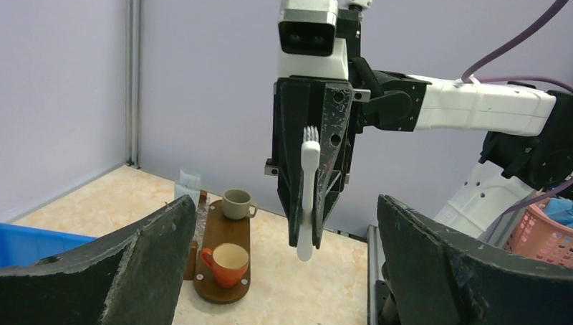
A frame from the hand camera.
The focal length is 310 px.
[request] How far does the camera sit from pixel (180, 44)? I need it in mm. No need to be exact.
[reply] ~796 millimeters
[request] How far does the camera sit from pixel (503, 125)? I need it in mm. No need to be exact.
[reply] ~376 millimeters
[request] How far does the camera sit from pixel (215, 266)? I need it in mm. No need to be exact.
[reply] ~507 millimeters
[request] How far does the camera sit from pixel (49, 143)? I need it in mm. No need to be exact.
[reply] ~667 millimeters
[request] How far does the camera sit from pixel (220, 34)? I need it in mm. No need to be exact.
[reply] ~763 millimeters
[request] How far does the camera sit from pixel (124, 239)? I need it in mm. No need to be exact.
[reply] ~90 millimeters
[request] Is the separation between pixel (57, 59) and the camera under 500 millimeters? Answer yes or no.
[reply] no
